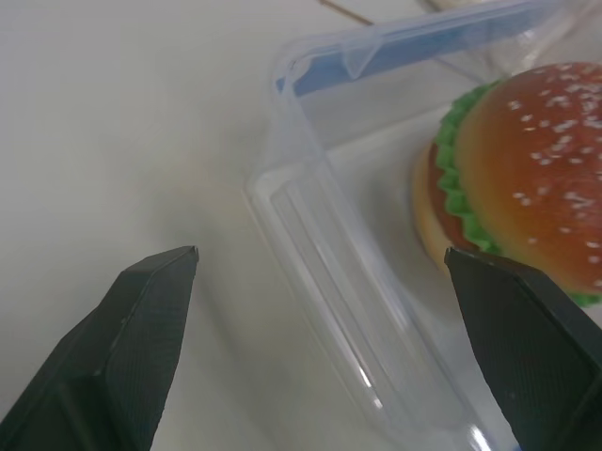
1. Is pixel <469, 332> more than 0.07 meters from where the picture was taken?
yes
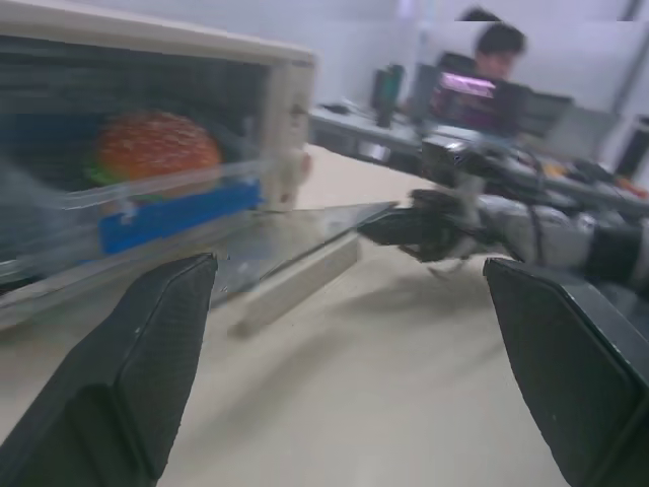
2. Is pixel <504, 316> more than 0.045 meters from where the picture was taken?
yes
